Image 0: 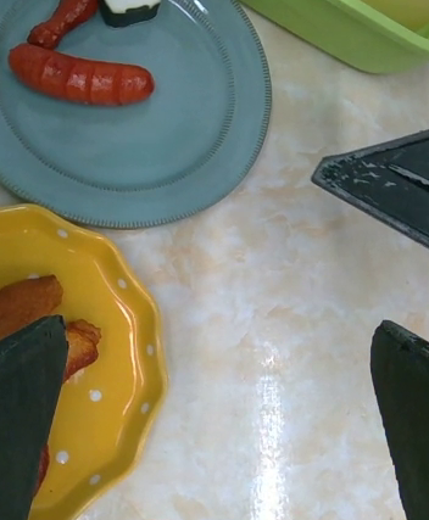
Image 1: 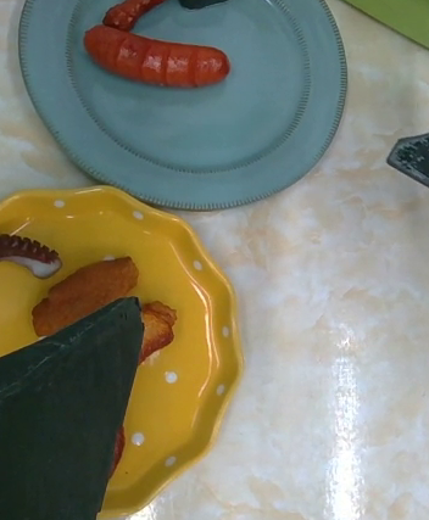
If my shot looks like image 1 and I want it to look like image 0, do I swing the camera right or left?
Right.
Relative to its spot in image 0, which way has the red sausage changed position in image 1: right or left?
Right.
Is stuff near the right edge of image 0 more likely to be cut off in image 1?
Yes.
